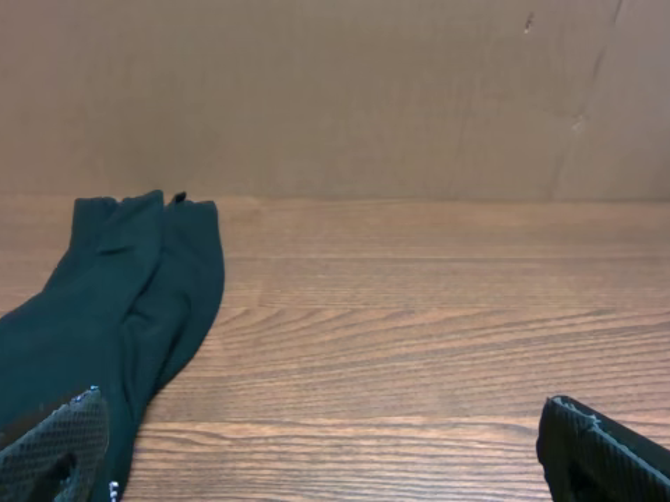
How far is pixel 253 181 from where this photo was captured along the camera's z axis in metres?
0.606

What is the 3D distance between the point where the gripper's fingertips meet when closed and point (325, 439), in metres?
0.211

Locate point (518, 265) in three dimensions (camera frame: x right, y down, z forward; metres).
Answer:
(0.195, 0.016, 0.486)

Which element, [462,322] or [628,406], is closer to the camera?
[628,406]

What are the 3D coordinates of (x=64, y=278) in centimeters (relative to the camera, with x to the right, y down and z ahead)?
(-24.4, 2.5, 40.3)

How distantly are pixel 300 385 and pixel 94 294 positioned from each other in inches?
7.75

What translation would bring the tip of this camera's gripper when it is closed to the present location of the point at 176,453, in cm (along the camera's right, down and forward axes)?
(-9.4, 9.0, 17.8)

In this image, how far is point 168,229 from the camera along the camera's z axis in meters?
0.488

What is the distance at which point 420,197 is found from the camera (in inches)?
25.00

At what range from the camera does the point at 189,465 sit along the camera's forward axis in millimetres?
267

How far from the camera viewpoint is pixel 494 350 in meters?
0.367

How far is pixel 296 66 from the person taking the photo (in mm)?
524

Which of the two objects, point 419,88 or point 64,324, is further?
point 419,88

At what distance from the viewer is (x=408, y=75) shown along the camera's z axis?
538mm

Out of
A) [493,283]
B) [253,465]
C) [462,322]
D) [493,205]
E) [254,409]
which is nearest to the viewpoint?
[253,465]

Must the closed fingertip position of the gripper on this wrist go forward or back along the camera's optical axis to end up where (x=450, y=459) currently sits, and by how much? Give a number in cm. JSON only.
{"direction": "forward", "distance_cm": 18.4}

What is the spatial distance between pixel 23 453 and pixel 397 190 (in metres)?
0.584

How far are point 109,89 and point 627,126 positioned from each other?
65.1cm

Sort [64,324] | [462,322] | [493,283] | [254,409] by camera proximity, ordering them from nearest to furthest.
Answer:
1. [254,409]
2. [64,324]
3. [462,322]
4. [493,283]

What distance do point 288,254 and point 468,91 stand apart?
0.298 m

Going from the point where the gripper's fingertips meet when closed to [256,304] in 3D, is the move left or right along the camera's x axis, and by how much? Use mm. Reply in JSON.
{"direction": "left", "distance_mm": 68}

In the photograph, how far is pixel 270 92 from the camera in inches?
21.28

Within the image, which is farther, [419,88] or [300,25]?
[419,88]

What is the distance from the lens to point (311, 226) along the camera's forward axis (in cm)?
54.6

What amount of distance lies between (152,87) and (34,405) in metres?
0.390

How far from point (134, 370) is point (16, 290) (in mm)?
200

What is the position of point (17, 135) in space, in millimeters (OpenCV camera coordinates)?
(-396, -144, 553)
